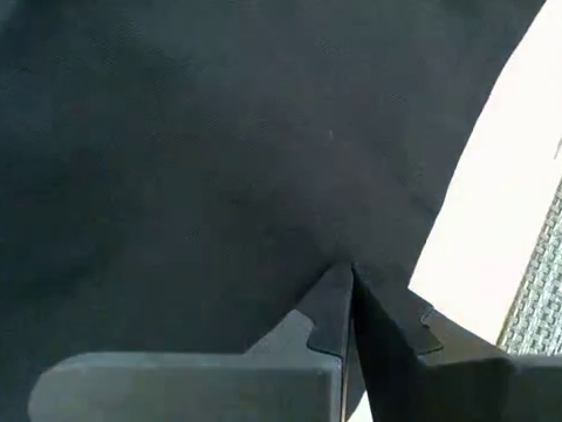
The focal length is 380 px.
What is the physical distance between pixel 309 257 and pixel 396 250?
0.090ft

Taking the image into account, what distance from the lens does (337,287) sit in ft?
0.274

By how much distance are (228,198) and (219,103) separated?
0.94 inches

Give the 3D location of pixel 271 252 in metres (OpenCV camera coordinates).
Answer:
(-0.002, 0.011, 0.104)

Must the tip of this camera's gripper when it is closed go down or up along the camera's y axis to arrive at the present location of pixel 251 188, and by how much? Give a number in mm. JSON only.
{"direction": "up", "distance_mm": 26}

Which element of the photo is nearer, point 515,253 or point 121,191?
point 121,191

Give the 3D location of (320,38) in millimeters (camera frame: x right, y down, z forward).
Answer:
(11, -46, 101)

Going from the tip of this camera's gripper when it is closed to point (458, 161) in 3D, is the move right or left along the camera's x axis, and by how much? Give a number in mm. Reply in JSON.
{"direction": "right", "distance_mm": 36}

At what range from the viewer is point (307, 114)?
0.335 feet

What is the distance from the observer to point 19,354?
3.62 inches

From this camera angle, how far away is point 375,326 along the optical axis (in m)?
0.078

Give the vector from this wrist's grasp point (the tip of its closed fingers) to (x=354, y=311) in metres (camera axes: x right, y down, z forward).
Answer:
(-0.003, 0.004, -0.017)

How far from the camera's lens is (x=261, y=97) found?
99mm

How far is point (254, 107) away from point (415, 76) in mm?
49

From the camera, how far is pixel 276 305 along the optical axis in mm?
105

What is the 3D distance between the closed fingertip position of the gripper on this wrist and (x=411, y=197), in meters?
0.031

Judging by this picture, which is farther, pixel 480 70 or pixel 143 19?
pixel 480 70

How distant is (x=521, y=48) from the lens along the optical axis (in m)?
0.118

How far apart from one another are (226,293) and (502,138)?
10.0 centimetres

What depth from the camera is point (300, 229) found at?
10.5cm

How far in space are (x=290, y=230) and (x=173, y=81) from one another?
0.047 metres

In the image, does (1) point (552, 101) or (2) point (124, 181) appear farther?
(1) point (552, 101)

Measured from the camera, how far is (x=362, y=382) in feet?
0.359

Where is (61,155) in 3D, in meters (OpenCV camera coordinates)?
(-0.049, -0.012, 0.090)
